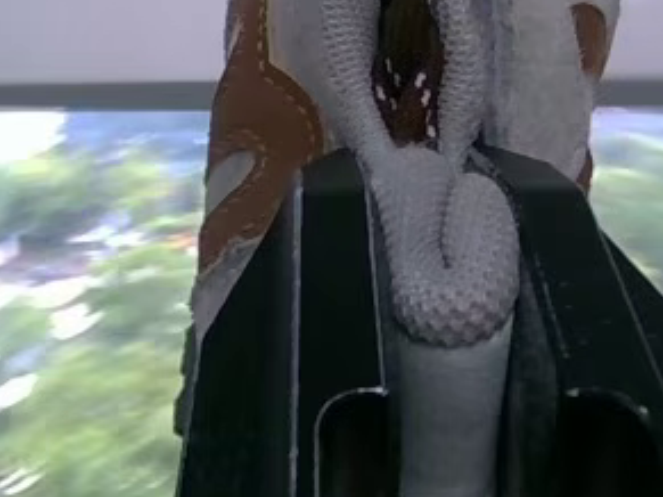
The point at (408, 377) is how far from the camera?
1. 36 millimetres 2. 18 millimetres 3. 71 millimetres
3
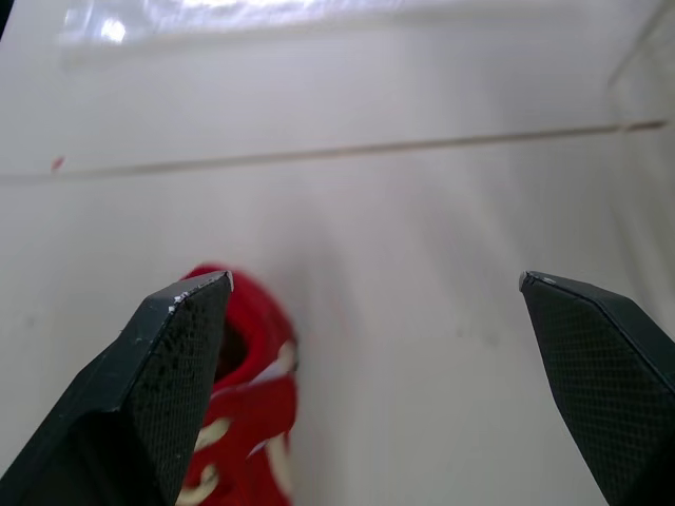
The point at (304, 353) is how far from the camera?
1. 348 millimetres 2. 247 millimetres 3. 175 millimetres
3
